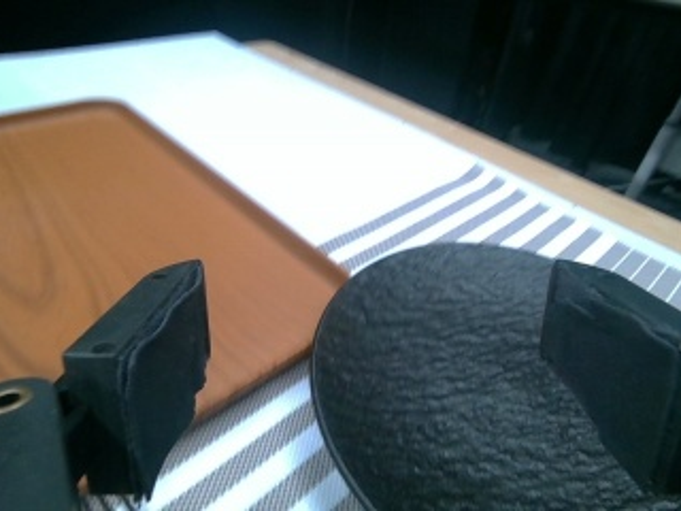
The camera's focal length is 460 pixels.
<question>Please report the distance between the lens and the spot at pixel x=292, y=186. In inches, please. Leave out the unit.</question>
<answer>15.1</answer>
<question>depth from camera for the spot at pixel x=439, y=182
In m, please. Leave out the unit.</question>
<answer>0.414</answer>
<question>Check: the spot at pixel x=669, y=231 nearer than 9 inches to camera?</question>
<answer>Nope</answer>
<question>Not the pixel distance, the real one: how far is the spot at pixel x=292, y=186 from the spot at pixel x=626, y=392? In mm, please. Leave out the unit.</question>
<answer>331</answer>
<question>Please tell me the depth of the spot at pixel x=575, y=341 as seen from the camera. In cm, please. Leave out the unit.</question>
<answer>8.6</answer>
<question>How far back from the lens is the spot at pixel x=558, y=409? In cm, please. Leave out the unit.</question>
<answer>22.8</answer>
